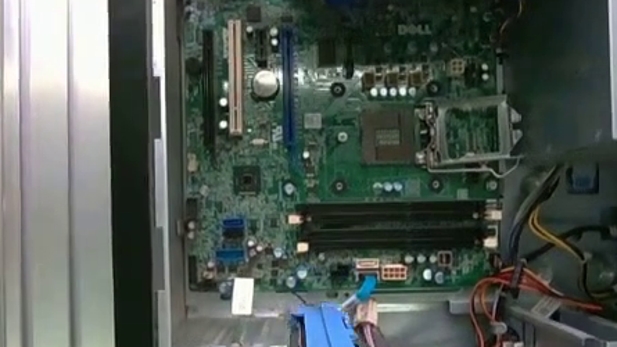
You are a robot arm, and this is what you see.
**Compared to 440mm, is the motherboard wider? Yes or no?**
no

